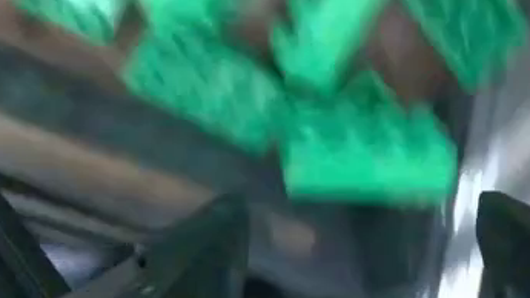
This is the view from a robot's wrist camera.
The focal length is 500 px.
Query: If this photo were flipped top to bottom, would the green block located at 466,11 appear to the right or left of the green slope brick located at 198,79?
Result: right
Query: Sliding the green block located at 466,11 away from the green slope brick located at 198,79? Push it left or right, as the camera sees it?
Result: right
